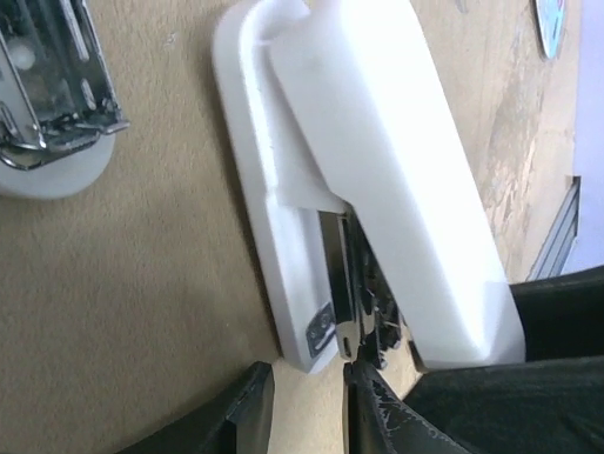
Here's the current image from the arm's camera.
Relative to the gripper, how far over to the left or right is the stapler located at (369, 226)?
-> right 1.5 cm
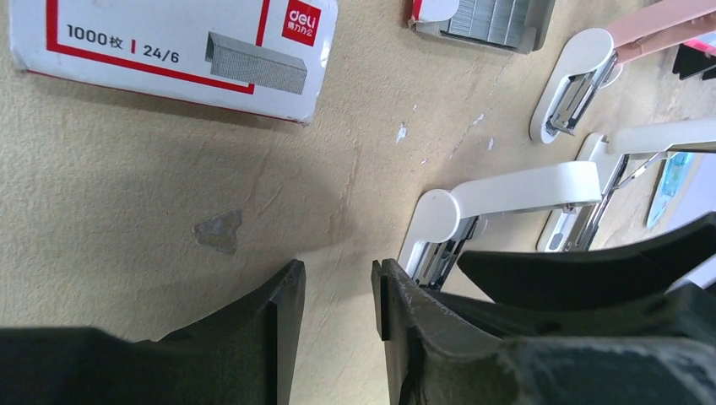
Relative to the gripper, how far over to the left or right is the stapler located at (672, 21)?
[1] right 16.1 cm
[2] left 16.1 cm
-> 1
